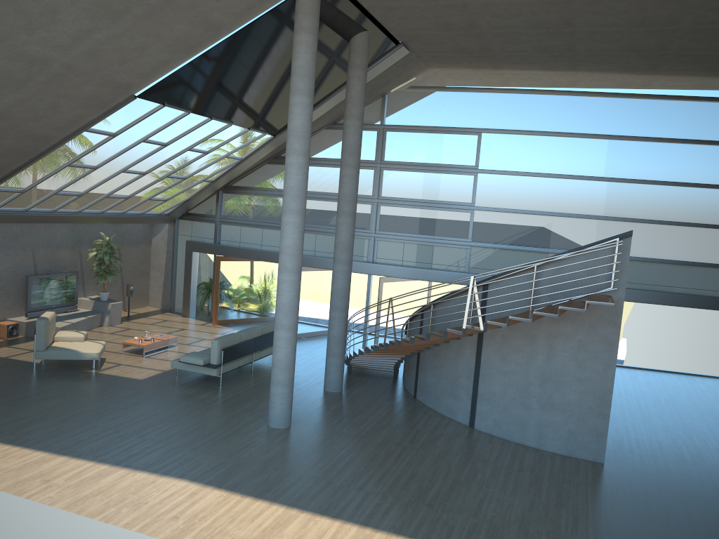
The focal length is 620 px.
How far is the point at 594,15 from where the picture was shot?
1033 centimetres

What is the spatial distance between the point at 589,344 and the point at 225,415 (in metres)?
6.03

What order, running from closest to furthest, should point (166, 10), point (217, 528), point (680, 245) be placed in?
point (217, 528)
point (166, 10)
point (680, 245)

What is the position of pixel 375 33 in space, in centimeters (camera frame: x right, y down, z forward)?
(30, -450, 1185)

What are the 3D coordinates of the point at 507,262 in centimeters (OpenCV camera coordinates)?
(358, -18, 1507)

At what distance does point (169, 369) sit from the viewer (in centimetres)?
1295

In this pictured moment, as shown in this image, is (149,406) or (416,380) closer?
(149,406)

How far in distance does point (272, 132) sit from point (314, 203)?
7.92ft

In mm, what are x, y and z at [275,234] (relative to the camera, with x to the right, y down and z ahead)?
(-2306, -975, 17115)

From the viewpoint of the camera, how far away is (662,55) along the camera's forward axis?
12.3 metres

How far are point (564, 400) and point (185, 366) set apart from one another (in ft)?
23.3

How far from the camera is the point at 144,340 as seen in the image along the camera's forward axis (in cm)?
1428

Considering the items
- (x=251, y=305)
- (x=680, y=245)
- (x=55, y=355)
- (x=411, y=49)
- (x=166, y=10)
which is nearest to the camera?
(x=166, y=10)

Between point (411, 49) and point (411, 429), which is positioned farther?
point (411, 49)

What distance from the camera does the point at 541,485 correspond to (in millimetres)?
8715

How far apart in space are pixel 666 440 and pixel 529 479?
145 inches

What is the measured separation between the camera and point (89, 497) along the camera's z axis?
7371 millimetres

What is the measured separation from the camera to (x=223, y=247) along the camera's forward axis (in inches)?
694

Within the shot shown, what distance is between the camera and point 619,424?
38.2 feet

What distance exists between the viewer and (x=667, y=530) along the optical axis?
7.68m

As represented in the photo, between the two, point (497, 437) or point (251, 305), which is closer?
point (497, 437)

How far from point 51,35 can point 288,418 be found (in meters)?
6.52

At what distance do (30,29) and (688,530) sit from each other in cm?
1037
